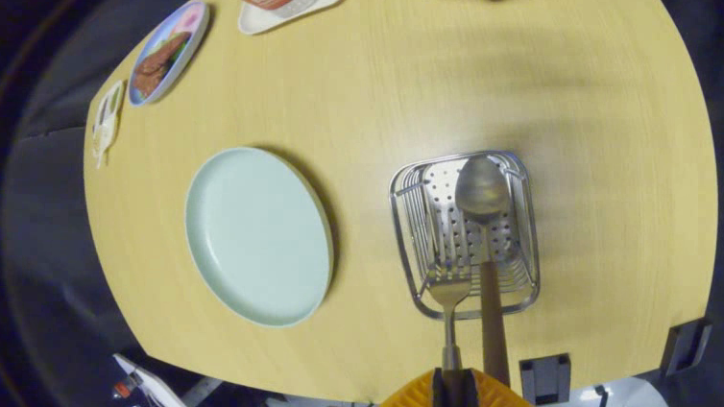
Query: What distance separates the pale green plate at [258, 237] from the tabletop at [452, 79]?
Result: Around 25.6 cm
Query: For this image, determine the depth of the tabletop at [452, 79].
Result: Around 23.4 cm
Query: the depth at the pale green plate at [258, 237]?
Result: Around 32.0 cm
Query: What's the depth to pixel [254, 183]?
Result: Around 30.8 cm
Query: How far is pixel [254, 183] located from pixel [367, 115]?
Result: Around 13.7 cm
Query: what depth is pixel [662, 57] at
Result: Around 15.4 cm
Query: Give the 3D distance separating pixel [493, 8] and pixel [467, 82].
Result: Around 9.7 cm
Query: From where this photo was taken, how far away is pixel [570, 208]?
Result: Around 21.1 cm
